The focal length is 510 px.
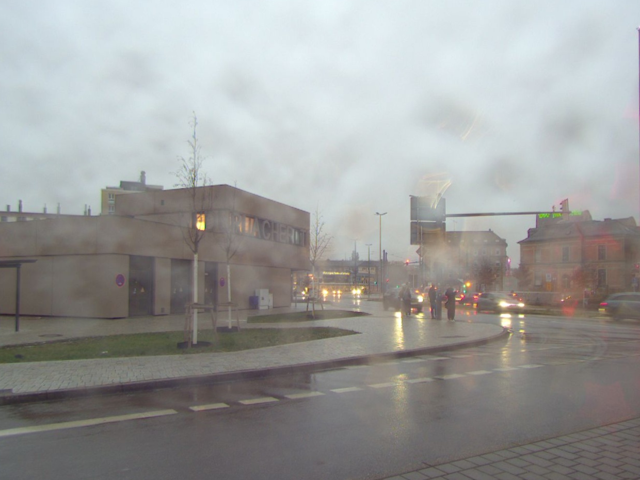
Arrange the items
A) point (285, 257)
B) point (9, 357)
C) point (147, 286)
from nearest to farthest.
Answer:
point (9, 357)
point (147, 286)
point (285, 257)

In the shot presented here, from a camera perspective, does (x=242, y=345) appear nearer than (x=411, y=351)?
No

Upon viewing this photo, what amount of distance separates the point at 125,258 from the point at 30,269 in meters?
5.41

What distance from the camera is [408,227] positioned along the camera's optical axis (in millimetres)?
26459

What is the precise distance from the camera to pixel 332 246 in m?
26.3

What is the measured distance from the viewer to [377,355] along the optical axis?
10683 millimetres

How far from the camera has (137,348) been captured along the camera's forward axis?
1180 cm

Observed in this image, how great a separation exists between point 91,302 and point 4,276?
613 centimetres

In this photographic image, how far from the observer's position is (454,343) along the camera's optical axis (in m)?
12.9

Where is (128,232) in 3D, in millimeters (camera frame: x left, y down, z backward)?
(8964, -339, -23551)

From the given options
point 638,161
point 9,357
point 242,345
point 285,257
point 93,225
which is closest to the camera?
point 9,357

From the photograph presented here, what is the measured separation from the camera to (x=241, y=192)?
33.2 m

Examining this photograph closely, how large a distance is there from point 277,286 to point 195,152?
81.1 feet

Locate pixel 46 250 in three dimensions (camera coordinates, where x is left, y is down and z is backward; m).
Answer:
(13.28, 0.46, -24.17)

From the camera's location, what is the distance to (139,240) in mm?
24234

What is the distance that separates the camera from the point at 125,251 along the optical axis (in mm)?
23343

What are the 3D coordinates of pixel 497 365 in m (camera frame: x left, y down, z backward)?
(-3.18, 2.17, -9.12)

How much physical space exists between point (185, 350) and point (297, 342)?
106 inches

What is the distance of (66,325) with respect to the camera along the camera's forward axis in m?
18.6

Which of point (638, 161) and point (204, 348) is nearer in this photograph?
point (204, 348)

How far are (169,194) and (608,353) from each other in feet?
90.8

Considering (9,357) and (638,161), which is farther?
(638,161)

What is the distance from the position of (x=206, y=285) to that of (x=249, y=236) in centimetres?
506
